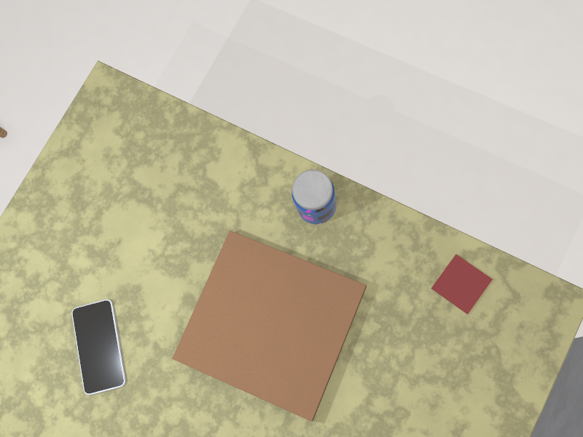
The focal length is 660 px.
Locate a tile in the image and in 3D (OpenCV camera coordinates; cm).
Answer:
(461, 284), at (27.7, 10.7, 107.9)

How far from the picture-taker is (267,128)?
6.989 feet

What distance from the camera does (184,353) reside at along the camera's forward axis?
107.9 cm

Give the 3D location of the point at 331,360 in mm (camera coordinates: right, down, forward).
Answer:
(63, 225, 1052)

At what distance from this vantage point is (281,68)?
2.18 metres

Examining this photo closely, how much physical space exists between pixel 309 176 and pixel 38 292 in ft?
1.71

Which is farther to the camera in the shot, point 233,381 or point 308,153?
point 308,153

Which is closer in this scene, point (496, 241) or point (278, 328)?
point (278, 328)

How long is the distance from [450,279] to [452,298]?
0.03 m

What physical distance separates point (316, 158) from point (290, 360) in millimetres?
1114

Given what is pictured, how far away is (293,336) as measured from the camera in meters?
1.07

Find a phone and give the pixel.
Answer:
(98, 347)

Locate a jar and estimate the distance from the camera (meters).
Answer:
(314, 197), 1.038 meters

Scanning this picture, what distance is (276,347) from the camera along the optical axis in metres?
1.07

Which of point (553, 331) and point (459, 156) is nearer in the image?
point (553, 331)

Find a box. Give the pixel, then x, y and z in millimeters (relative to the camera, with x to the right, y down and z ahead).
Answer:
[270,324], at (-34, 172, 1076)

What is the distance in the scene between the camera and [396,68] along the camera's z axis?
2.13 metres

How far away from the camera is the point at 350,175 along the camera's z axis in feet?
6.77

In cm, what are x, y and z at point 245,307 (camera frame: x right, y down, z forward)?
(-7.6, 14.6, 108.7)

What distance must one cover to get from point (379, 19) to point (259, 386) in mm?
1498

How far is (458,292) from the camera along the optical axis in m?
1.08
